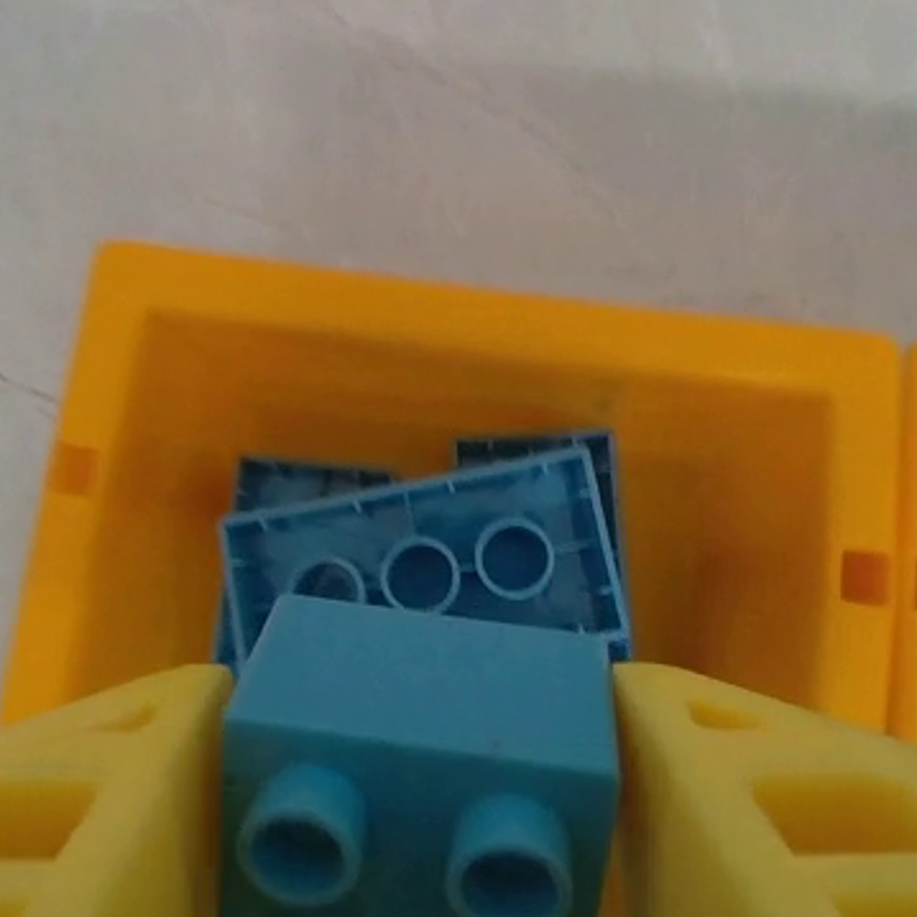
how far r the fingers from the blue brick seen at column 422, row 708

about 1.5 cm

